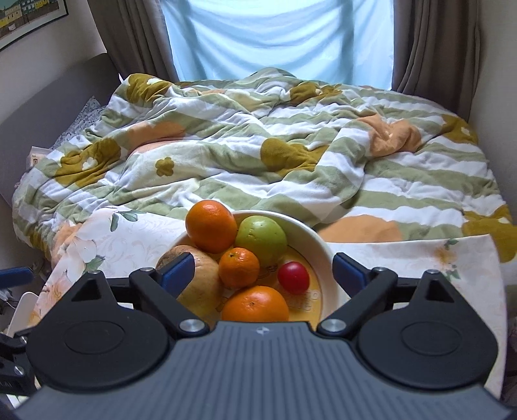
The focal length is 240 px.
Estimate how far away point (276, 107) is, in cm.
90.8
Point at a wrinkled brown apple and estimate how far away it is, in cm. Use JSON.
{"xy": [207, 278], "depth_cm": 19.5}
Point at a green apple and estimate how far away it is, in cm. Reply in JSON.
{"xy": [262, 239], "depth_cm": 23.1}
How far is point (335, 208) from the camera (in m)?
0.50
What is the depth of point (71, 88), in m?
0.94
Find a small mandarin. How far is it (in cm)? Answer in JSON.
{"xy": [239, 267], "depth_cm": 19.8}
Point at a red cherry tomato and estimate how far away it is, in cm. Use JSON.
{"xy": [293, 277], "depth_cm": 21.8}
